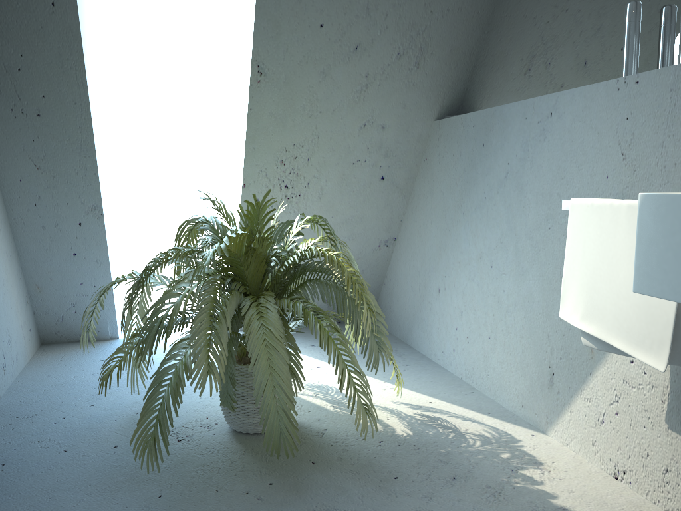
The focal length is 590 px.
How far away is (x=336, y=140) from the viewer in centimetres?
290

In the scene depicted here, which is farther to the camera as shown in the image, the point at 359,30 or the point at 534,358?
the point at 359,30

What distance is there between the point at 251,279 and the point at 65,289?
5.14 ft

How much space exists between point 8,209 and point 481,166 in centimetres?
216

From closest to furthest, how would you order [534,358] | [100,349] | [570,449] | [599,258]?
[599,258], [570,449], [534,358], [100,349]

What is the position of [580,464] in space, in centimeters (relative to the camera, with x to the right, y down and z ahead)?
(78, 68, 193)

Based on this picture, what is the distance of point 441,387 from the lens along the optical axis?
267cm

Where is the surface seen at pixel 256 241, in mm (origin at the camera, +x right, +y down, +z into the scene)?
(-289, -47, 2026)

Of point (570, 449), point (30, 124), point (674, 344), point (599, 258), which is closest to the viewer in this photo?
point (674, 344)

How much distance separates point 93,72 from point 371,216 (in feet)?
5.13

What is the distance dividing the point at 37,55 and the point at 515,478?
2.32 metres

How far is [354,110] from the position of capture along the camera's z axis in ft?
9.21

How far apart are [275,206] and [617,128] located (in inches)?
69.9

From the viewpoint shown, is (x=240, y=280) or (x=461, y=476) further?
(x=240, y=280)

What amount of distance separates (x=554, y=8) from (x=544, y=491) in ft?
5.60

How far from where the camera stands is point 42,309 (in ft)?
10.5

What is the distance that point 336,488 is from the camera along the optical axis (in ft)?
5.84

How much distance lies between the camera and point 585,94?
1.90 metres

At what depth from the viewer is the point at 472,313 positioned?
2658 mm

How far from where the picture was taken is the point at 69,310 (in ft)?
10.7

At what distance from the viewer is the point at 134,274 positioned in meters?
2.21

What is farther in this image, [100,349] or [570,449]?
[100,349]

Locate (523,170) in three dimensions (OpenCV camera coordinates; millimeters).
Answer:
(695, -325, 2245)
